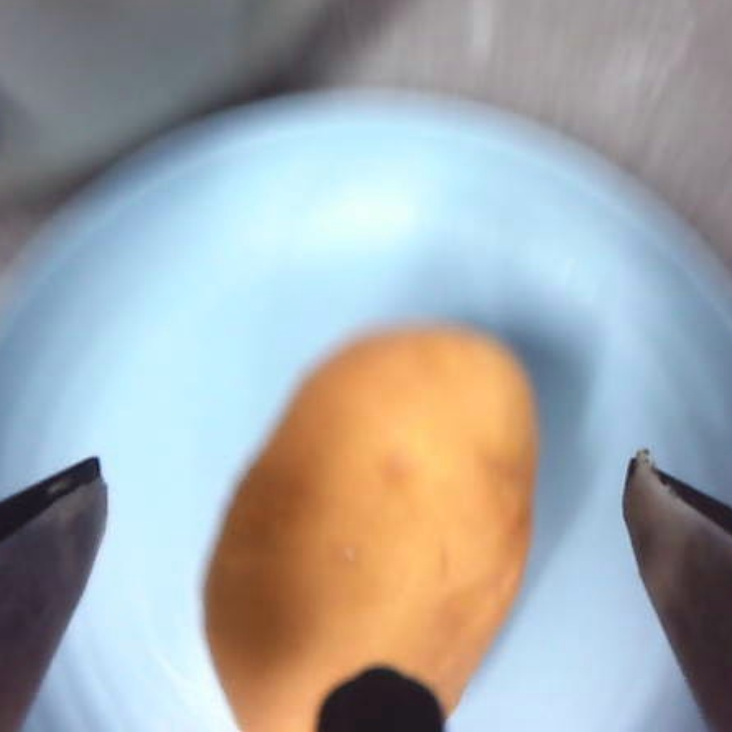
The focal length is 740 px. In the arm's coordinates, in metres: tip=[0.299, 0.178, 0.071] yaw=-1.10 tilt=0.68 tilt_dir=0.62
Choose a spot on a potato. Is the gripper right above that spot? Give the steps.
Potato: pixel (380, 518)
Where the gripper would land: (367, 478)
Gap right in the image: about 0.003 m
Gap up in the image: about -0.007 m
Image right, in the arm's axes = (cos(yaw), sin(yaw)) = (cos(-1.10), sin(-1.10)) = (0.454, -0.891)
Image up, in the arm's axes = (-sin(yaw), cos(yaw)) = (0.891, 0.454)
Move = gap right * image right + gap up * image up = 0.003 * (0.454, -0.891) + (-0.007) * (0.891, 0.454) = (-0.005, -0.006) m
Goal = tip + move = (0.299, 0.178) + (-0.005, -0.006) = (0.294, 0.172) m
Distance to move = sqrt((-0.005)^2 + (-0.006)^2) = 0.008 m
Lined up (within 0.02 m)? 0.008 < 0.02, so yes
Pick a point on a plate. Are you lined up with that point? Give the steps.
Plate: pixel (323, 239)
Where the gripper would land: (367, 478)
Gap right in the image: about -0.018 m
Gap up in the image: about 0.069 m
Image right, in the arm's axes = (cos(yaw), sin(yaw)) = (cos(-1.10), sin(-1.10)) = (0.454, -0.891)
Image up, in the arm's axes = (-sin(yaw), cos(yaw)) = (0.891, 0.454)
Move = gap right * image right + gap up * image up = -0.018 * (0.454, -0.891) + 0.069 * (0.891, 0.454) = (0.053, 0.047) m
Goal = tip + move = (0.299, 0.178) + (0.053, 0.047) = (0.352, 0.225) m
Distance to move = sqrt(0.053^2 + 0.047^2) = 0.071 m
Lined up (within 0.02 m)? 0.071 >= 0.02, so no
